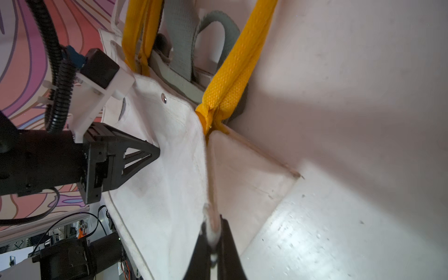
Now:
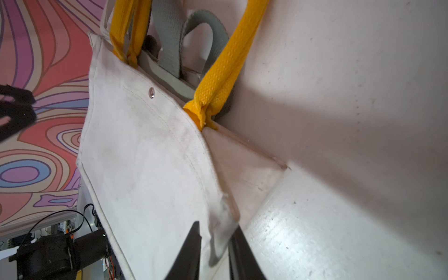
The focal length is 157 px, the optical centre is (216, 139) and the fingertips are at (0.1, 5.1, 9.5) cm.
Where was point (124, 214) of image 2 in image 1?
[139, 218]
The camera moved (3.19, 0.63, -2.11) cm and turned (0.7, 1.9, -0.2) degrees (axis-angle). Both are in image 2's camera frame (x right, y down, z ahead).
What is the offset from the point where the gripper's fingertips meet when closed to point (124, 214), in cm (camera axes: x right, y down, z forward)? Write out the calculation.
Match in image 1: (139, 218)
Lens distortion: small
Without the rotation = (139, 218) rotated by (-0.7, -1.9, 0.2) degrees = (132, 222)
Shift in x = 132 - 124 = 8 px, too small to triangulate
Depth by eye ≈ 21.0 cm
Right of the camera ≈ -12.3 cm
Down from the camera ≈ 9.3 cm
Offset = (right, down, depth) - fingertips = (-12.3, 9.3, 21.0) - (0.1, 5.1, 9.5) = (-12.4, 4.2, 11.5) cm
Is that point where the fingertips would close? no
